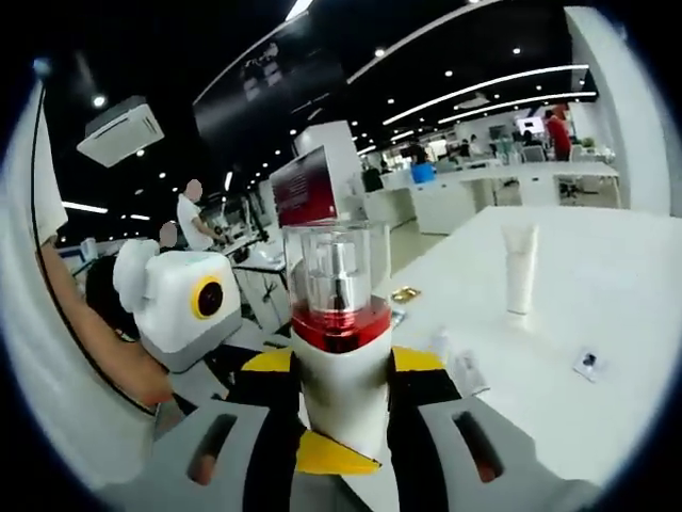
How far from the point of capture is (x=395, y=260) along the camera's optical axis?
2.62m

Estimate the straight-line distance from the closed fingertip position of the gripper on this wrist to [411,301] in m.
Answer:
0.40

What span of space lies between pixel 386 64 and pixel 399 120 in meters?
2.21

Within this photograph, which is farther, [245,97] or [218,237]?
[218,237]

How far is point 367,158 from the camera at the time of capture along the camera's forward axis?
16.142ft

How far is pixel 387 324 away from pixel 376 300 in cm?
1.1

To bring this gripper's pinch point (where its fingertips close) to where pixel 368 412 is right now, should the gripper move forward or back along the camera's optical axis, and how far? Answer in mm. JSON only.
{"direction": "back", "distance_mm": 43}

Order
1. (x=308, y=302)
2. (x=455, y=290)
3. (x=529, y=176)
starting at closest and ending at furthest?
1. (x=308, y=302)
2. (x=455, y=290)
3. (x=529, y=176)

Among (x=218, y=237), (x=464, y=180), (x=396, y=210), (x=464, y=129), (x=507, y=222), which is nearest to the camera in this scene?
(x=507, y=222)

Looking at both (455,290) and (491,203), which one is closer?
(455,290)

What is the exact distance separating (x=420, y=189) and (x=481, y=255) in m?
2.50

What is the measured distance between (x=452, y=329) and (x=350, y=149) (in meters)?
4.87

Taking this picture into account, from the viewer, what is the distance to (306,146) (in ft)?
14.95

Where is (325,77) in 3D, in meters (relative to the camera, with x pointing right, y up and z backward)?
(-0.046, 0.463, -0.465)

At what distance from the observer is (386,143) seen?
15.804 feet

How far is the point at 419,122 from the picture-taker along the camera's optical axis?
180.70 inches

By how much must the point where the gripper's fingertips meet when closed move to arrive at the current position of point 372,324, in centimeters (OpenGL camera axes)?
(0.0, 2.8, 4.6)

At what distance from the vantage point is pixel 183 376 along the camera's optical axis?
0.10m

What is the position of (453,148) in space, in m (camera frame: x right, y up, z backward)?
(2.643, 2.465, -4.523)

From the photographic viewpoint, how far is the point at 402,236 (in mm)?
3391

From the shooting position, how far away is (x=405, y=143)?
4.79m

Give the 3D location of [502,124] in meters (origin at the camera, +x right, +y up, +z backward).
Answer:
(3.698, 2.958, -3.611)

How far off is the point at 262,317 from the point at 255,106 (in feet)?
5.51

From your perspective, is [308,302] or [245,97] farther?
[245,97]

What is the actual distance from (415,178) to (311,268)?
127.47 inches

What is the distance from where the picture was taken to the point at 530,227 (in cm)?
23.0

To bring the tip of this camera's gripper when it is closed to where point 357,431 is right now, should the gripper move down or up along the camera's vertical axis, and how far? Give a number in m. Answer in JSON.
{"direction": "down", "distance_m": 0.034}
